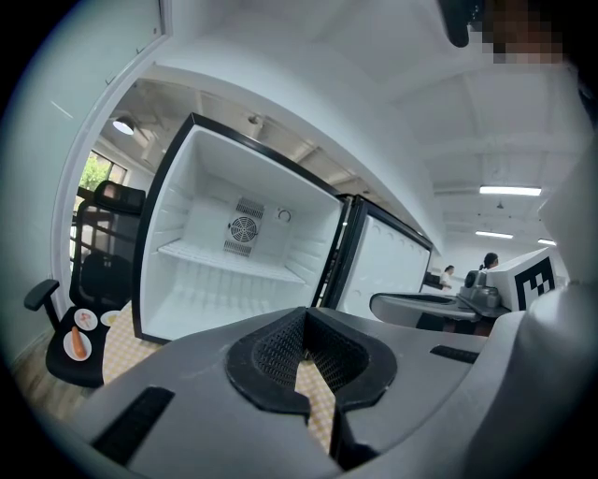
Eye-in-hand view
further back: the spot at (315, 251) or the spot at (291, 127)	spot at (291, 127)
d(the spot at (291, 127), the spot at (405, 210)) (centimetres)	223.5
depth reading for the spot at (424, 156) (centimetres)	219.7
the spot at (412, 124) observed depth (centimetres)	171.1
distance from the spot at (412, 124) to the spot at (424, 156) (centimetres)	86.0
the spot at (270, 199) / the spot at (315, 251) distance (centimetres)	23.7
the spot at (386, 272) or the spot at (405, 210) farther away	spot at (405, 210)
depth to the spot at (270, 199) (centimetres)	46.9
